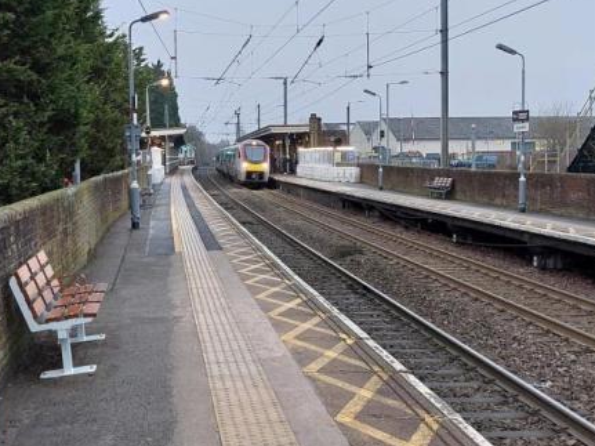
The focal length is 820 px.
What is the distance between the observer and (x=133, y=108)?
2592cm

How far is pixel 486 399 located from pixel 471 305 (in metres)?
5.01

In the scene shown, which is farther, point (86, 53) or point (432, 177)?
point (432, 177)

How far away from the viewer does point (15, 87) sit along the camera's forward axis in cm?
1104

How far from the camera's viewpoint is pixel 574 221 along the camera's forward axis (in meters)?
19.6

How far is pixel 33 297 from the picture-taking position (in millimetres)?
7655

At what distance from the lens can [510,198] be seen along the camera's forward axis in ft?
78.0

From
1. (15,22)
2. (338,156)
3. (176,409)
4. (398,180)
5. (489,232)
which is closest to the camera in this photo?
(176,409)

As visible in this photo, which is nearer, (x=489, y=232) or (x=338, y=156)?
(x=489, y=232)

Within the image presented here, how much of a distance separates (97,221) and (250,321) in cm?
971

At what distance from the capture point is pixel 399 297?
13639 millimetres

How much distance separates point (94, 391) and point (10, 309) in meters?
1.25

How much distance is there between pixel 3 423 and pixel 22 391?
867 millimetres

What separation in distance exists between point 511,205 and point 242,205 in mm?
15629

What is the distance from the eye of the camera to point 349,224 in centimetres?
2742

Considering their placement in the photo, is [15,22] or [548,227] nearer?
[15,22]

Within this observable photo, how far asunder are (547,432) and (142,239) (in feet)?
46.2

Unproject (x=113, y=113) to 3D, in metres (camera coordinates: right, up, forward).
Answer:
(-6.34, 3.78, 28.01)

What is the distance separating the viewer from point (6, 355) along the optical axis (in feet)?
24.2

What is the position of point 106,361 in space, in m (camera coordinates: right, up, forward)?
(-1.88, -1.35, 8.13)

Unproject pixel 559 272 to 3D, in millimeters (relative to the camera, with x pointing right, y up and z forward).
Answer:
(5239, -978, 16402)

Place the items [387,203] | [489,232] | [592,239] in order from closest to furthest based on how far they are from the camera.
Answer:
1. [592,239]
2. [489,232]
3. [387,203]

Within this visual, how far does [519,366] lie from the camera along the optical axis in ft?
30.0
